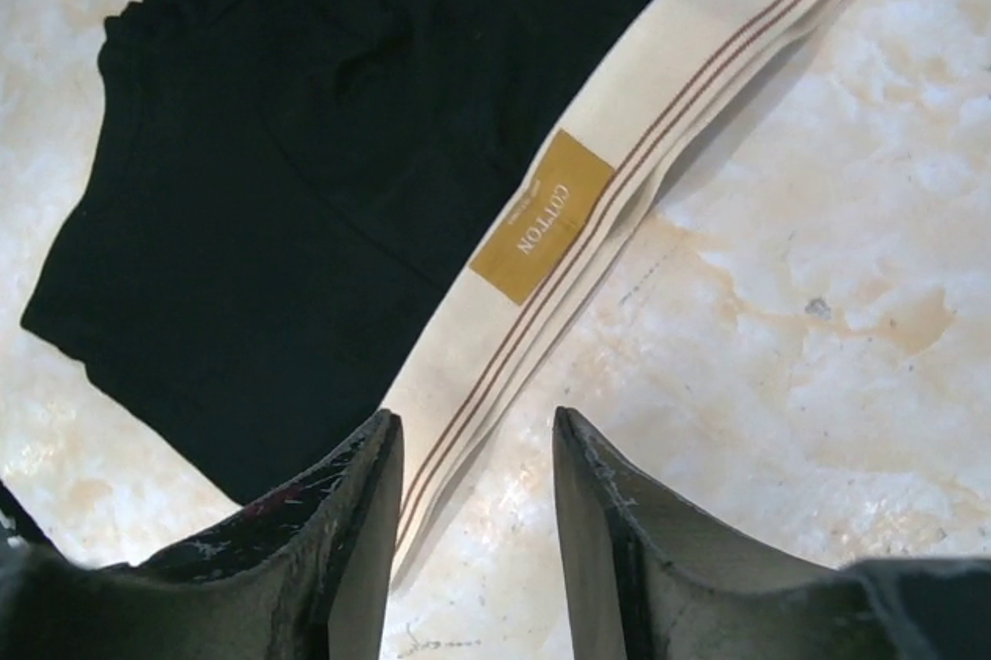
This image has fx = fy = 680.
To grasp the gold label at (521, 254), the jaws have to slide right.
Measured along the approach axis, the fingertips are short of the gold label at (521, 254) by 8.7 centimetres.
